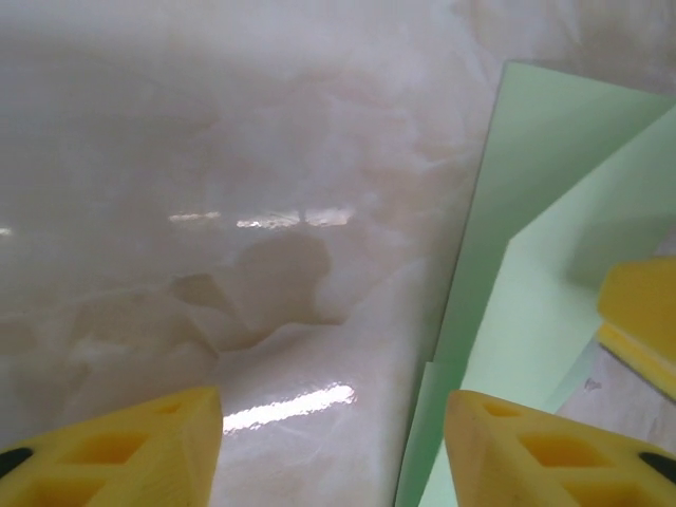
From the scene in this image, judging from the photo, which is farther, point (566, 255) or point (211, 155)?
point (566, 255)

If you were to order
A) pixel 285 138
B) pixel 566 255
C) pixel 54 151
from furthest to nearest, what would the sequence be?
pixel 566 255
pixel 285 138
pixel 54 151

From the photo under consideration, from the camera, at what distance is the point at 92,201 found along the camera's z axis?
0.270ft

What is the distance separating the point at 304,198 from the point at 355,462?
7.9 cm

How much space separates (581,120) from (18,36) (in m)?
0.147

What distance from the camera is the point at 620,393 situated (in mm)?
198

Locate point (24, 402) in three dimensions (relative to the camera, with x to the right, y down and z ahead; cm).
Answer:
(-6.0, 2.9, 8.1)

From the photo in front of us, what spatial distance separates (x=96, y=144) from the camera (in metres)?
0.081

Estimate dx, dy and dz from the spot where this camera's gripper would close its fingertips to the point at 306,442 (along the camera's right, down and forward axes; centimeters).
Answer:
(-0.8, 1.7, 2.1)

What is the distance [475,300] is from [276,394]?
0.064 meters

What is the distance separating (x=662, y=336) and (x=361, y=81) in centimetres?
8.9

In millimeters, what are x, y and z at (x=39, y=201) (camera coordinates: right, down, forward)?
(-55, -11, 78)

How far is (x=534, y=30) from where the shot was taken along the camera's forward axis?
13.8cm

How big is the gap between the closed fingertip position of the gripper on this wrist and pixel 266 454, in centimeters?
2.9

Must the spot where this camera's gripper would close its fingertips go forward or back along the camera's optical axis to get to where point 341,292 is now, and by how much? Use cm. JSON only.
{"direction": "forward", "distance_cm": 2.0}

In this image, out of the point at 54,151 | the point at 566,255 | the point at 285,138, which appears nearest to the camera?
the point at 54,151

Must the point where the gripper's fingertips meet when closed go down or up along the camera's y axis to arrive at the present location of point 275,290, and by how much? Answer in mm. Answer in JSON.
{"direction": "up", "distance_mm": 26}

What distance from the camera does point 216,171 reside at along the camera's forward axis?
93mm

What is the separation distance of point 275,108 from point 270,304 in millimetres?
47

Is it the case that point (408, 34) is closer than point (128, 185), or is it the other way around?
point (128, 185)

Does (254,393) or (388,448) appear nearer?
(254,393)

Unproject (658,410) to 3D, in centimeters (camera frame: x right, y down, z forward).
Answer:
(17.5, 8.2, 22.0)

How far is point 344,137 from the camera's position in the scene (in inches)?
4.26

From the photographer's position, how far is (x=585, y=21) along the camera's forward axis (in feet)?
0.495

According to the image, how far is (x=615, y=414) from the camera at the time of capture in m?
0.197

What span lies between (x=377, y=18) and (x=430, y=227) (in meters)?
0.059

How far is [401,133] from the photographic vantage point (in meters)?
0.117
